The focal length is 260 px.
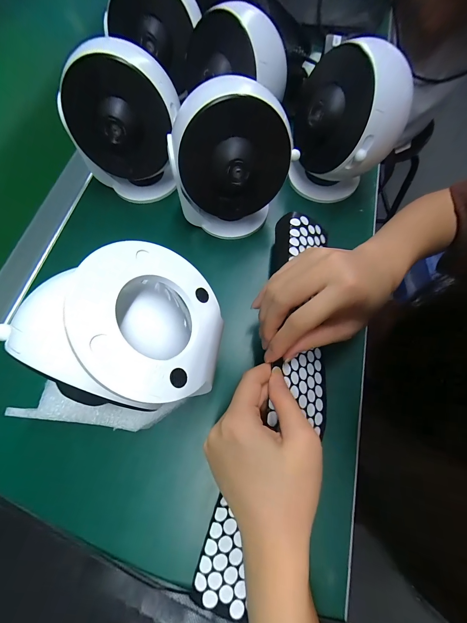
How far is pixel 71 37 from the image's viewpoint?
124.7cm

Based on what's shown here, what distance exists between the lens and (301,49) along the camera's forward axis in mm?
333

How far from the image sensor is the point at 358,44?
208 millimetres

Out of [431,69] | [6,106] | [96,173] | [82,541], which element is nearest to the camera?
[82,541]

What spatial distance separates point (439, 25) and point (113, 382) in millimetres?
810

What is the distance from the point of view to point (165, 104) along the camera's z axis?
23.4 centimetres

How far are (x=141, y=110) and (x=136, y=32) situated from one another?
12.0cm

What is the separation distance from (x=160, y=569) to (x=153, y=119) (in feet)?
1.229

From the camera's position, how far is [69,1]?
3.649 ft

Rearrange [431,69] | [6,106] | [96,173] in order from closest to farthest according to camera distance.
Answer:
1. [96,173]
2. [431,69]
3. [6,106]

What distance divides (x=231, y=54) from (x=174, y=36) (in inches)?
3.44

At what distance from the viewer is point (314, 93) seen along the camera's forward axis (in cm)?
24.2

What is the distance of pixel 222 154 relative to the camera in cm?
21.2

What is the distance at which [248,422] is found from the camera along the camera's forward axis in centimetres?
14.8

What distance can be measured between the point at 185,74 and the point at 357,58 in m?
0.185

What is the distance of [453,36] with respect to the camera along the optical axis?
1.685ft

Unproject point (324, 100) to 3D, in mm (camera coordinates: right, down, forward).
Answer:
(83, -192, 237)

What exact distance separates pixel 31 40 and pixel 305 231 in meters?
1.880

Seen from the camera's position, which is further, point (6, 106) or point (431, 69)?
point (6, 106)

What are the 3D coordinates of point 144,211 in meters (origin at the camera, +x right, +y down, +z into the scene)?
(-0.105, -0.119, 0.309)

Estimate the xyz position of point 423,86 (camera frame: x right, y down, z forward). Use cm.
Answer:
(42.8, -50.6, 58.8)

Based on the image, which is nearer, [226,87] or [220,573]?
[220,573]

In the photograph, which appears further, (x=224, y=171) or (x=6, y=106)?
(x=6, y=106)
